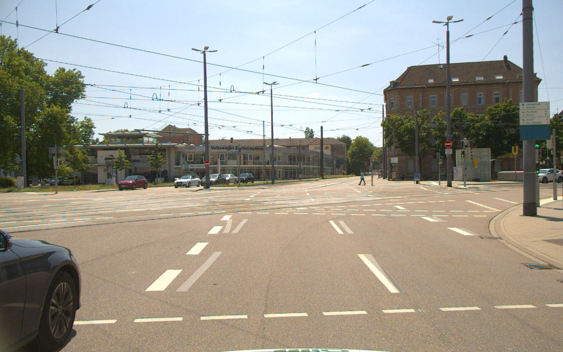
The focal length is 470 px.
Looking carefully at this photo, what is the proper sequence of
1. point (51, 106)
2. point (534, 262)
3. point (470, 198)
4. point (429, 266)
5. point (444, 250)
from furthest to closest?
1. point (51, 106)
2. point (470, 198)
3. point (444, 250)
4. point (534, 262)
5. point (429, 266)

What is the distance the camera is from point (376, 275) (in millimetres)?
7434

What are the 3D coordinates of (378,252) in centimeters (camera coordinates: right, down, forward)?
(185, 150, 946)

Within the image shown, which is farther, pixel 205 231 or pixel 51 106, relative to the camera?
pixel 51 106

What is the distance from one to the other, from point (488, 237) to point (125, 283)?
350 inches

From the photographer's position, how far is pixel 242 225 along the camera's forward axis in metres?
13.7

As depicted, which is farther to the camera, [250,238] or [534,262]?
[250,238]

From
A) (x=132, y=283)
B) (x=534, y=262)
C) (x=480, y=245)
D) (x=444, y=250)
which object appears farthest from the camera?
(x=480, y=245)

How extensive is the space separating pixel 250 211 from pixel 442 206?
26.7 ft

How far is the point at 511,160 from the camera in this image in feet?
262

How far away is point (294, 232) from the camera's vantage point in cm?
1234

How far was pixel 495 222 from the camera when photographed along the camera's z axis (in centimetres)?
1464

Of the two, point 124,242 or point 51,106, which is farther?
point 51,106

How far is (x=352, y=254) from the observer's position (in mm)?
9205

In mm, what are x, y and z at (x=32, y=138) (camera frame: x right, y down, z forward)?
(-34179, -4453, 63724)

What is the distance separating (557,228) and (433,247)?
4793 millimetres

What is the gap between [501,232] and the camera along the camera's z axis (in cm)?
1238

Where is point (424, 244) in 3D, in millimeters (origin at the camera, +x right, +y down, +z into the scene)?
(3054, 1499, 10430)

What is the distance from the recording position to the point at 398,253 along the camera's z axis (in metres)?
9.37

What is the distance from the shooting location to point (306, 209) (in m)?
18.7

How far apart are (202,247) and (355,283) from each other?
13.9 ft

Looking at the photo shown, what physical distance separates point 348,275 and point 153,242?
208 inches

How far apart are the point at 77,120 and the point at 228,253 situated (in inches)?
2738
